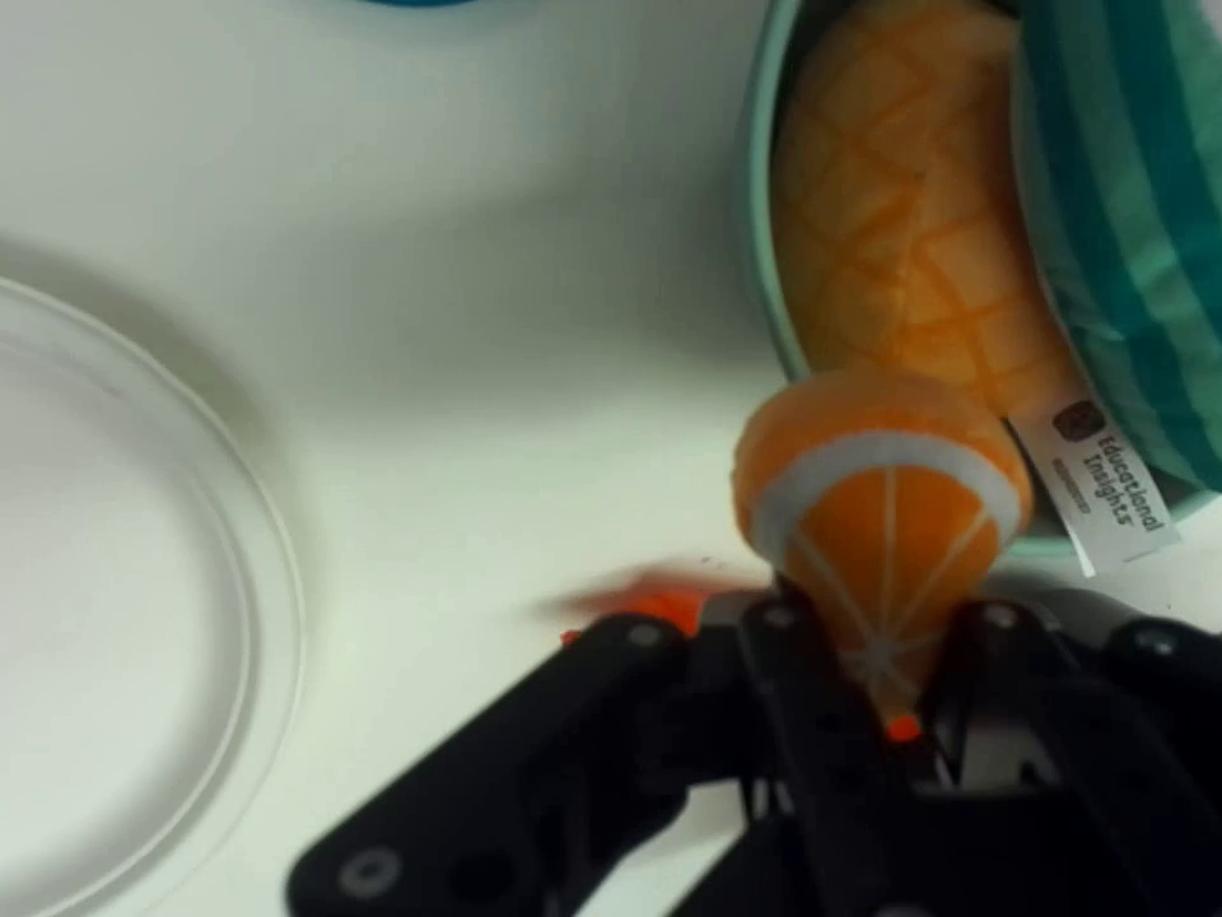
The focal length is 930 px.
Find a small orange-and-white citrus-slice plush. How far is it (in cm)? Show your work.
Location: (884, 498)
Opposite edges: (799, 589), (1006, 431)
Size in pixels = sqrt((1006 - 799)^2 + (589 - 431)^2) = 260 px
Real size ≈ 4.0 cm
Depth = focal length * real size / size in pixels = 930 * 4.0 / 260 = 14.3 cm
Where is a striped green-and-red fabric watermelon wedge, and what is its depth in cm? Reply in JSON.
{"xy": [1208, 268], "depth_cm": 16.3}
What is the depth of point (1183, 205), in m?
0.160
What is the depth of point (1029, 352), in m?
0.192
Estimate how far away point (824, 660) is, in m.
0.116
